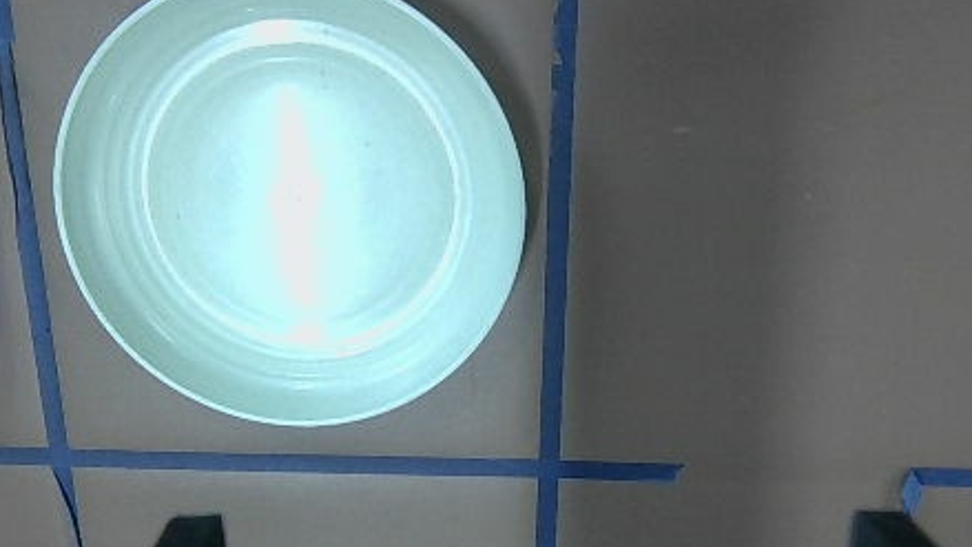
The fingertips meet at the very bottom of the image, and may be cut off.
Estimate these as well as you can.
With the gripper as reference, the plate seen at [293, 200] sits to the left.
In the tool frame, the plate seen at [293, 200]'s up/down displacement from the approach line is 0.6 in up.
The range from the camera to the plate seen at [293, 200] is 17.6 in.
